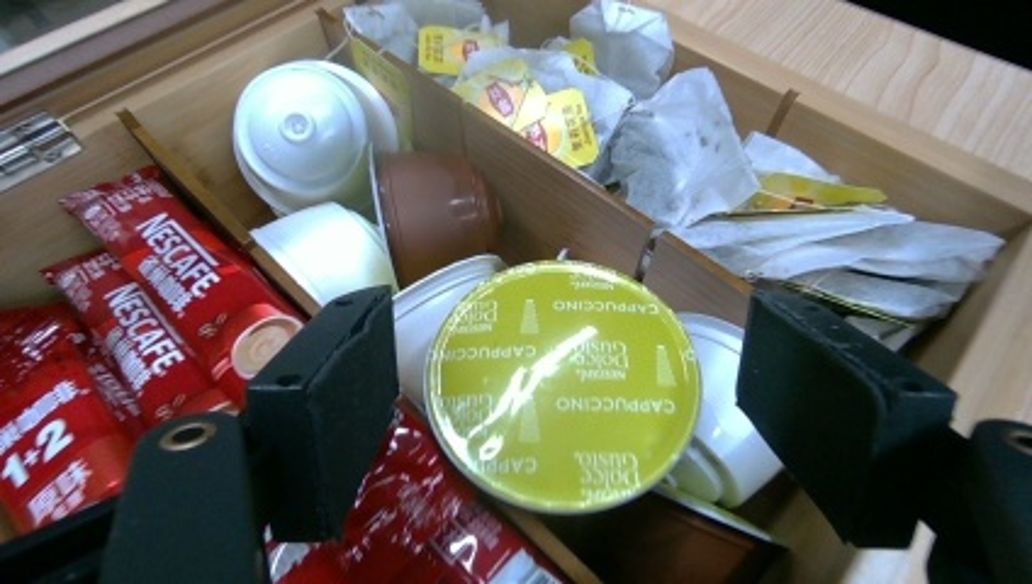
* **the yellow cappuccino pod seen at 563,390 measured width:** 5.1 centimetres
